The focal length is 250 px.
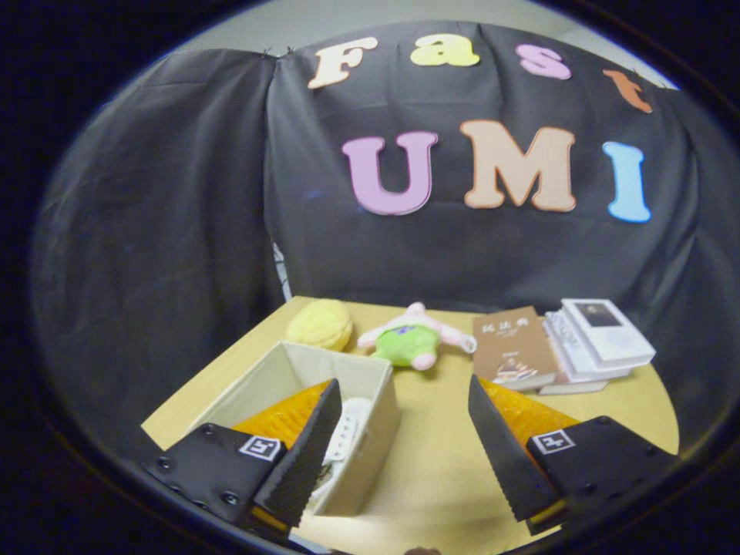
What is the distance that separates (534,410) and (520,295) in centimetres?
77.5

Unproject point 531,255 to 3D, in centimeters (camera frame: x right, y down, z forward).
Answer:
(50.0, -8.5, 67.5)

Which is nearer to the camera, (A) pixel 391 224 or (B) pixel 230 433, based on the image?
(B) pixel 230 433

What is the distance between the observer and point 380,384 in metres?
0.288

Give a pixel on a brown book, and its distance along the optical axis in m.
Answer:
(512, 348), 0.460 m

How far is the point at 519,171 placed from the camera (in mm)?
594

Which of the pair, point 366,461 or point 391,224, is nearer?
point 366,461

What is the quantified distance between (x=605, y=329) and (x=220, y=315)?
1152mm

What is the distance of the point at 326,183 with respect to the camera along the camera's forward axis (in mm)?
853

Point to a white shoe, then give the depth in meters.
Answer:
(348, 432), 0.361 meters

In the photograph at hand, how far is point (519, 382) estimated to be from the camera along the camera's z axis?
36.8cm

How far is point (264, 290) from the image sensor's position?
992 millimetres

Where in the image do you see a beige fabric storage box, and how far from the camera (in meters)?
(378, 416), 0.273 meters

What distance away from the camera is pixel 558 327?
477 millimetres

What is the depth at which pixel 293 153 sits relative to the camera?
2.749 ft

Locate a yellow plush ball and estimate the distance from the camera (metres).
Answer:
[320, 324], 0.590 metres

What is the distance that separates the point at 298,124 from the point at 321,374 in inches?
38.87

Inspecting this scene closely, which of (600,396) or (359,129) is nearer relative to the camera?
(600,396)

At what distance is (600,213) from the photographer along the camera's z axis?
20.09 inches

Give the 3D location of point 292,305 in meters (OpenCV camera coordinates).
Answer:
(-0.299, 0.120, 0.935)

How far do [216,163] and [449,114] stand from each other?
31.07 inches
